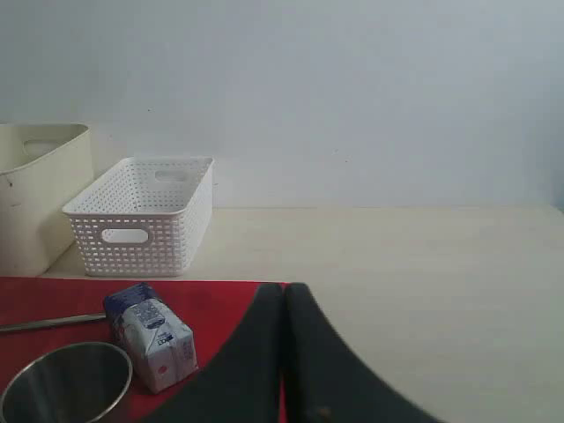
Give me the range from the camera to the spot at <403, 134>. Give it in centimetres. Approximately 66.4 centimetres.
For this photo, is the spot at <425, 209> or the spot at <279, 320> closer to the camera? The spot at <279, 320>, it seems.
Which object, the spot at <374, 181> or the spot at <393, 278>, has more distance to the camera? My answer is the spot at <374, 181>.
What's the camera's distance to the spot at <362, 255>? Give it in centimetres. Roughly 57.2 centimetres from the viewpoint.
